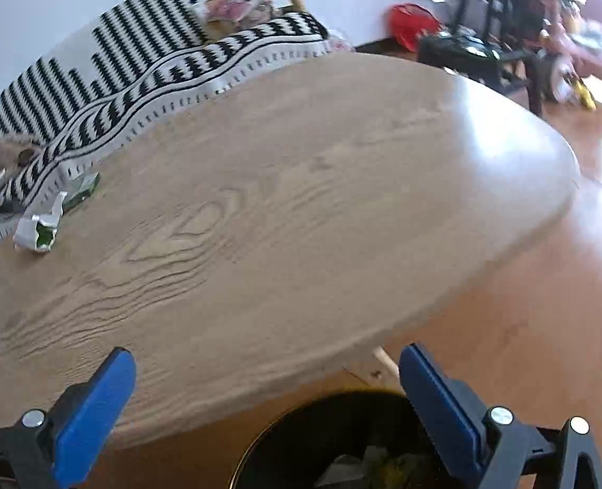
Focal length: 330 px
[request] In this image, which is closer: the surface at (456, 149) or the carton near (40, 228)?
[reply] It looks like the surface at (456, 149) is nearer.
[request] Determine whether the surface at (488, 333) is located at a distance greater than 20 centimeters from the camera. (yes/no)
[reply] yes
